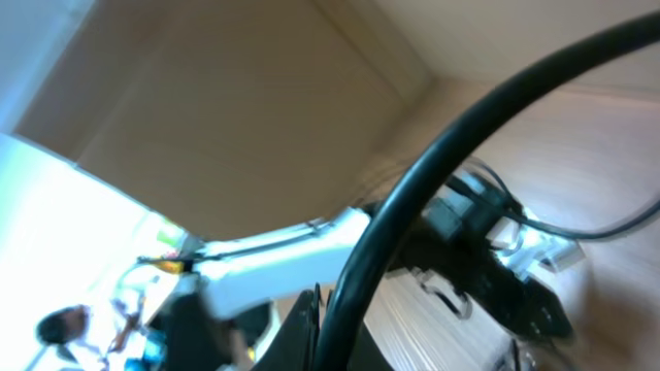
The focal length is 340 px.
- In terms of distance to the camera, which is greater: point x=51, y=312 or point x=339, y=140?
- point x=51, y=312
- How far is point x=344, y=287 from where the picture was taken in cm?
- approximately 6.3 cm
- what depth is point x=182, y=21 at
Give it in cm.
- approximately 77.0 cm
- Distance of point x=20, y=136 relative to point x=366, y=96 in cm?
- approximately 85.2 cm
